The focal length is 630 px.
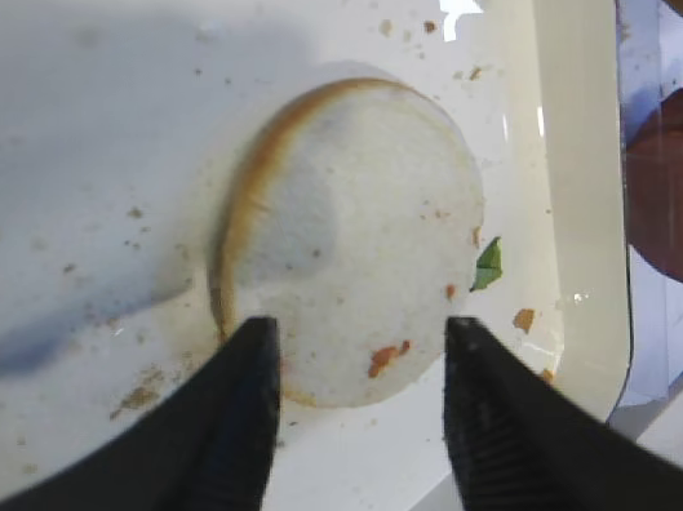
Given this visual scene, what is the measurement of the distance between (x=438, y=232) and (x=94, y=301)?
9.5cm

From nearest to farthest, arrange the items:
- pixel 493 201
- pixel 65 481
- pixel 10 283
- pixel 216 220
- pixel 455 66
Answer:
pixel 65 481 → pixel 10 283 → pixel 216 220 → pixel 455 66 → pixel 493 201

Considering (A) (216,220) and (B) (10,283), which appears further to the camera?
(A) (216,220)

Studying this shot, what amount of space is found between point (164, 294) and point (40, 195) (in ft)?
0.116

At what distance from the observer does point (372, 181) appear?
16.4cm

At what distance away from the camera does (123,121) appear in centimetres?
13.3

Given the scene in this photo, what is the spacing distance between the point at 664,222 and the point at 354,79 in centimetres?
14.1

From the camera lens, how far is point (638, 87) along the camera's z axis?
23.9 centimetres

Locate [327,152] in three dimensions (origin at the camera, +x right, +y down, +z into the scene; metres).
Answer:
(-0.003, -0.025, 0.153)

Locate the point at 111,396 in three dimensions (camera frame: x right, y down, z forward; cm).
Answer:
(-5.2, 3.2, 14.8)

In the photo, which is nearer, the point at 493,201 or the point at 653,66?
the point at 493,201

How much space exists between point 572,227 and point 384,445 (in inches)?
4.11

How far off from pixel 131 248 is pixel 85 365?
2.7 centimetres

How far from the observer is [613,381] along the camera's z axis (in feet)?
0.825

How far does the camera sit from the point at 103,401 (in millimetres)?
147

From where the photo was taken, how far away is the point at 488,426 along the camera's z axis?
3.58 inches

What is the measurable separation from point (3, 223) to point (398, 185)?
0.306 feet

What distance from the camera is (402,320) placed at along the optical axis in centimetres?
18.4

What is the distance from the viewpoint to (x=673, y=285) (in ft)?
1.041

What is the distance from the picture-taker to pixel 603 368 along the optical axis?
25.3 centimetres

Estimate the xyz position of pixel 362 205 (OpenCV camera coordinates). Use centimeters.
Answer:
(0.5, -1.3, 16.4)

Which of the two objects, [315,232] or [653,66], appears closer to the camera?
[315,232]

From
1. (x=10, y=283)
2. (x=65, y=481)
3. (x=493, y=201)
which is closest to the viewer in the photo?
(x=65, y=481)
